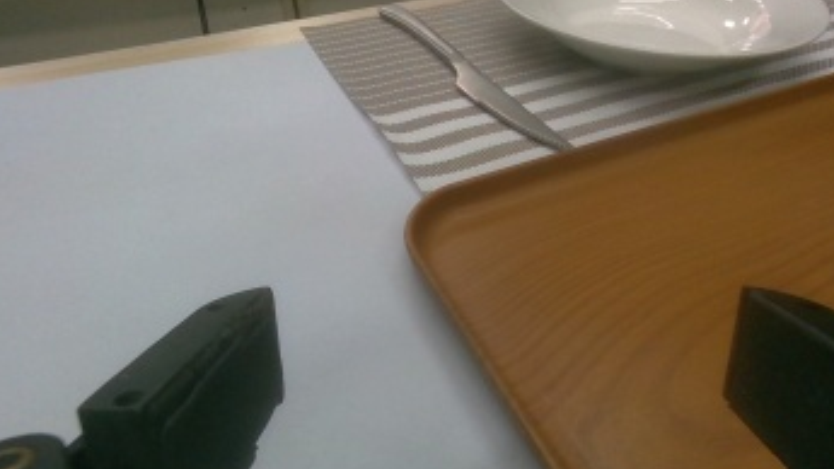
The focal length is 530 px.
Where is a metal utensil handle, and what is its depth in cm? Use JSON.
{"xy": [392, 13], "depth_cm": 40.0}
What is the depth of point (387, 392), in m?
0.175
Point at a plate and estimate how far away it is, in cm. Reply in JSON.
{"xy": [641, 30], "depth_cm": 37.3}
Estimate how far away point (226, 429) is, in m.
0.074
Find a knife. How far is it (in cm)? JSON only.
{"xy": [475, 85], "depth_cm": 31.8}
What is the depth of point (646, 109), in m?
0.305
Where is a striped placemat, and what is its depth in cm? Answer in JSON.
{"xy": [595, 102], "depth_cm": 30.9}
